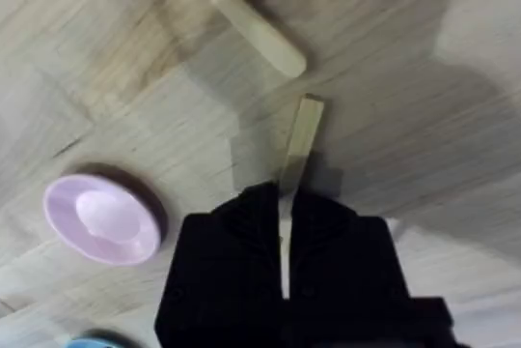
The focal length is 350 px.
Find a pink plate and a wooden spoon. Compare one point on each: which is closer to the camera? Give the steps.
Pink plate: pixel (104, 217), depth ≈ 23.9 cm
Wooden spoon: pixel (259, 34), depth ≈ 15.8 cm
Comparison: 15.8 < 23.9
Closer to the camera: wooden spoon
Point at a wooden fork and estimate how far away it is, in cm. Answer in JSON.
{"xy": [301, 140], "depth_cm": 19.3}
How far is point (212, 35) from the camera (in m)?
0.166
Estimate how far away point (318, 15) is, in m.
0.154
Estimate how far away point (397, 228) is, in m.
0.212
